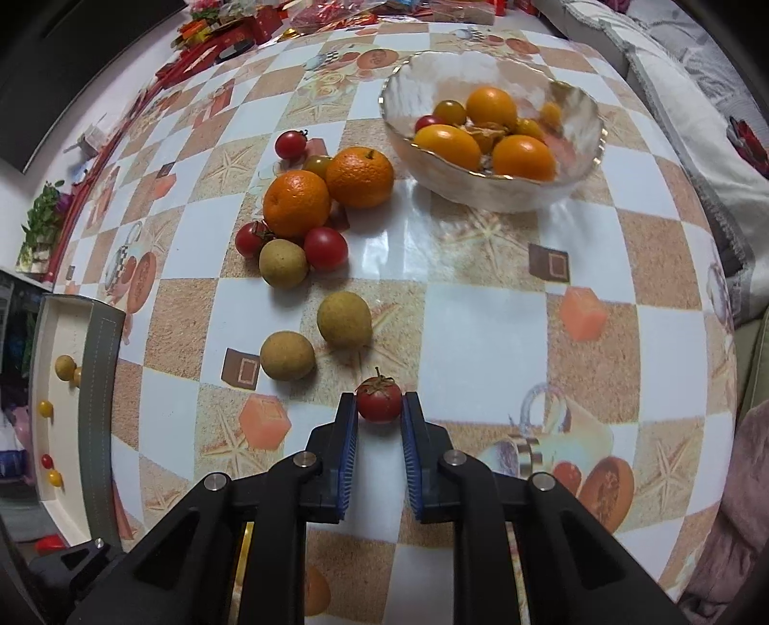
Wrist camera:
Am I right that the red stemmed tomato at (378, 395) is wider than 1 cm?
yes
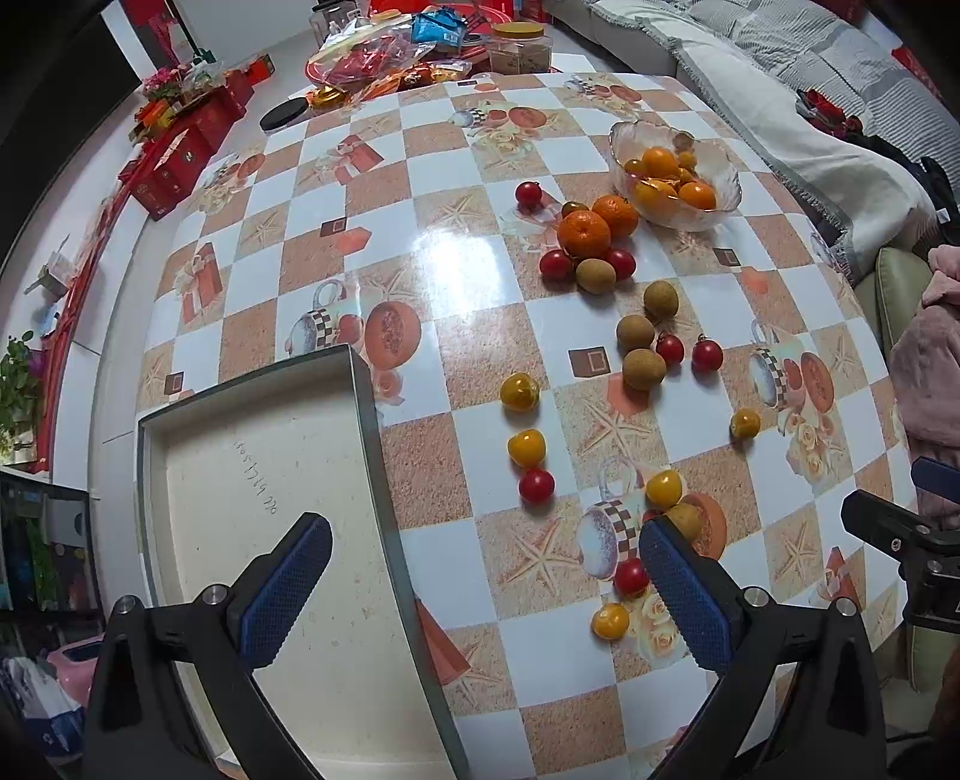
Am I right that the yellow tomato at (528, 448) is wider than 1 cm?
yes
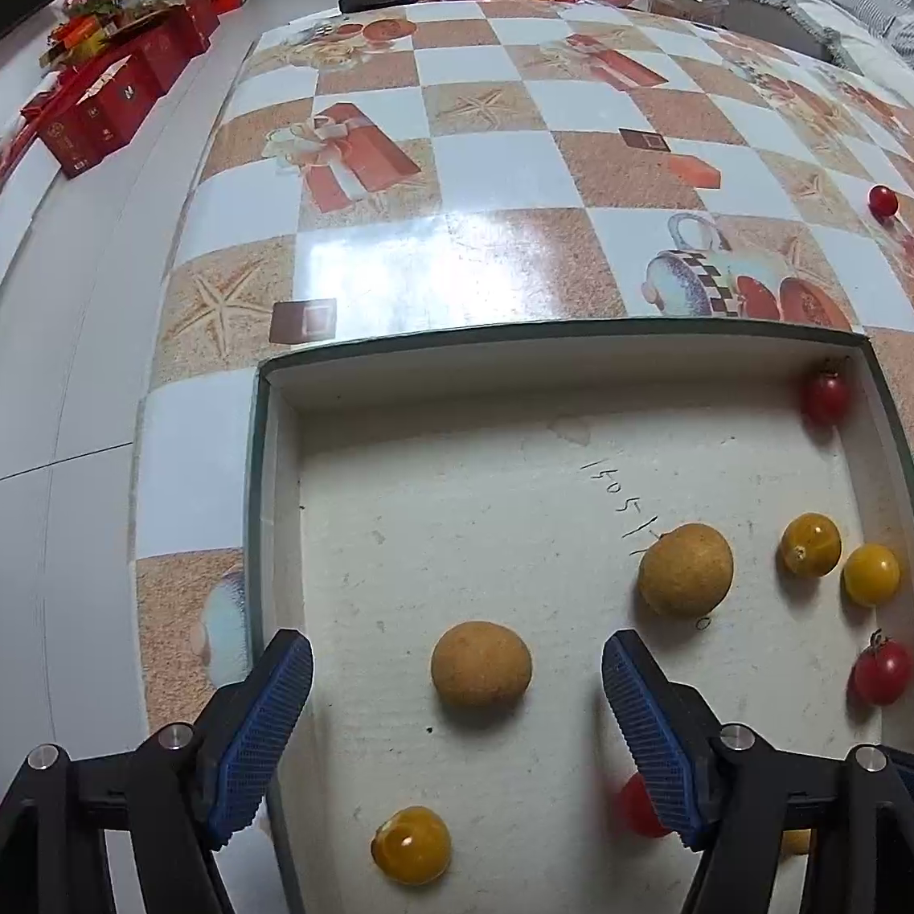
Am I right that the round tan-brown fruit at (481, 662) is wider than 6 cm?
no
